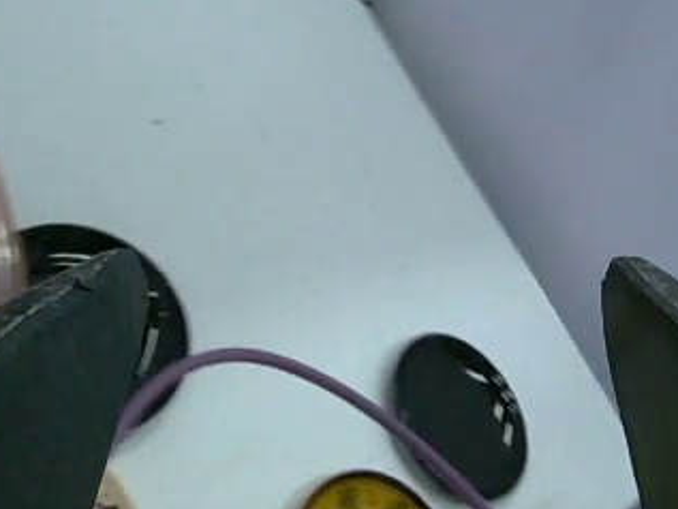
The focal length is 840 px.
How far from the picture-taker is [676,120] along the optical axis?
0.860 meters

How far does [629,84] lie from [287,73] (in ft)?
1.223

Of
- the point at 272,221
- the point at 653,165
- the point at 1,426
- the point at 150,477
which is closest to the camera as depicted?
the point at 1,426

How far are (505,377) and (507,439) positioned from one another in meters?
0.077

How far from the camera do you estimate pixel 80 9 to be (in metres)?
0.734

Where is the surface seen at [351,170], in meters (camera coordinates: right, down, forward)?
(0.014, -0.086, 0.846)

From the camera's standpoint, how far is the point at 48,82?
2.196ft

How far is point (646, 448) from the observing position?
4.82 inches

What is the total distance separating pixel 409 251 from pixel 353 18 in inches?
13.33

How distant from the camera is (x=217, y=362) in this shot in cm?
62.5

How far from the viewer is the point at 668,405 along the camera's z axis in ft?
0.363

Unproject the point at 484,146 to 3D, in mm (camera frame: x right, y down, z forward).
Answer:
(181, -134, 1027)

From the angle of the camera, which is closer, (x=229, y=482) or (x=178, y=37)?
(x=229, y=482)

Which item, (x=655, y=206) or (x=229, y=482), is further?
(x=655, y=206)

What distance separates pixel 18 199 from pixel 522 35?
24.22 inches

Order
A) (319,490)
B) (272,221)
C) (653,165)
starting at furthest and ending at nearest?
(653,165), (272,221), (319,490)

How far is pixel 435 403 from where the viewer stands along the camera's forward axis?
73.3 centimetres

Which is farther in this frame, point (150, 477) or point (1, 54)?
point (1, 54)

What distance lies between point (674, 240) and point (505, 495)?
349mm

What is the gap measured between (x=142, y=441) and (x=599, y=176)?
23.48 inches

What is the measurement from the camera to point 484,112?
1.019 meters

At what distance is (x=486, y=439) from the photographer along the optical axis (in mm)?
747

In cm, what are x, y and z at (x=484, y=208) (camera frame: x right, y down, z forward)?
(16.8, -5.3, 95.7)
